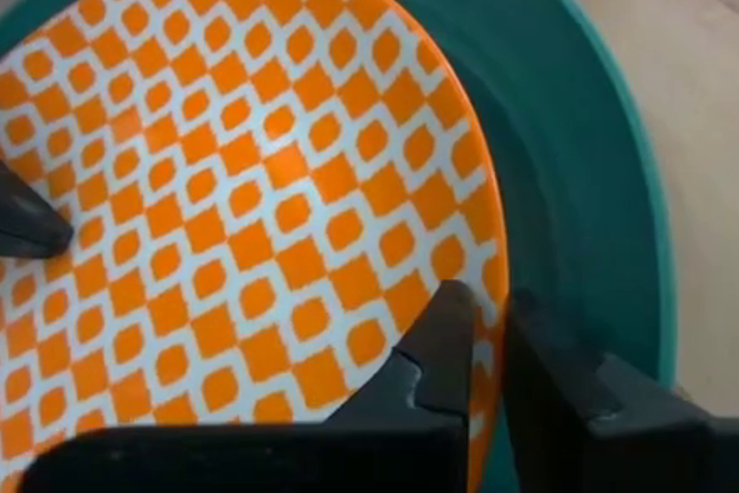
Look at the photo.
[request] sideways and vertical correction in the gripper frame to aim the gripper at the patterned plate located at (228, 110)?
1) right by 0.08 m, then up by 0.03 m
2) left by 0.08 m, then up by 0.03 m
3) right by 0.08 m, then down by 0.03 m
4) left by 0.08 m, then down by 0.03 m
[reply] 2) left by 0.08 m, then up by 0.03 m
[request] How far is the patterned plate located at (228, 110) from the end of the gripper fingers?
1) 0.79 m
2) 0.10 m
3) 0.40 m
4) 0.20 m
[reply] 2) 0.10 m
